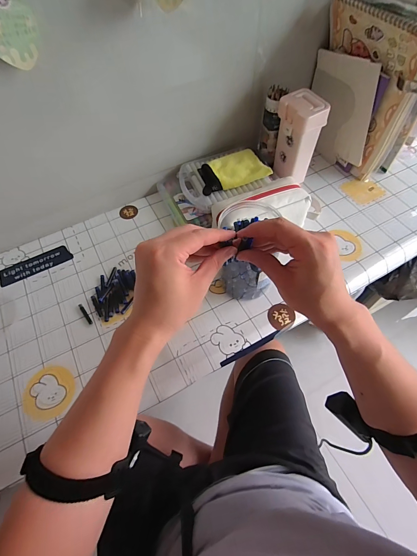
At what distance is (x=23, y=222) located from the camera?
61.0 cm

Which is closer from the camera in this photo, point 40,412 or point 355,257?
point 40,412

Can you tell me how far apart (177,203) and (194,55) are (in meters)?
0.263

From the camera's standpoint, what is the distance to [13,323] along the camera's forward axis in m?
0.512

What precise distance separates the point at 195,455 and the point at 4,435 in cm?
53.1

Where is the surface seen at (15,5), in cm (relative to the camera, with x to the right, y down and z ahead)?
(-23.7, -33.4, 35.3)

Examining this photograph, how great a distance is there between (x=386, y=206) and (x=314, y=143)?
218 millimetres

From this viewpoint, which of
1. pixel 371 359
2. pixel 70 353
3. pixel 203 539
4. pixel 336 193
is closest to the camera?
pixel 371 359

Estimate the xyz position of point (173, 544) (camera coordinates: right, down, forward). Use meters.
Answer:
(-0.051, 0.391, 0.422)

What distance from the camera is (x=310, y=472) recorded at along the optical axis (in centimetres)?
51.2

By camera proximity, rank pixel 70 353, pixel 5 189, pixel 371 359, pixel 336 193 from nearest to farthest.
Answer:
pixel 371 359 → pixel 70 353 → pixel 5 189 → pixel 336 193

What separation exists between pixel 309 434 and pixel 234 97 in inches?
28.30

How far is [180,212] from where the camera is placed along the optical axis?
604 mm

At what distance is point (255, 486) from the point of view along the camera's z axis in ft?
1.563

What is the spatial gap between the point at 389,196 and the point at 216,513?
0.706m

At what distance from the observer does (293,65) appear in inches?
24.30

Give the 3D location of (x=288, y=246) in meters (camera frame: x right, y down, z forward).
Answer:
(0.083, -0.032, 0.298)

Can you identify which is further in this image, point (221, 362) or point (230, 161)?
point (230, 161)

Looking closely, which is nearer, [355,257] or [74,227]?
[355,257]

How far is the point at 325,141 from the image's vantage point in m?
0.707

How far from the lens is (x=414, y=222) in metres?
0.610

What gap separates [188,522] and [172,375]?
202 mm

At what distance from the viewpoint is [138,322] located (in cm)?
29.0
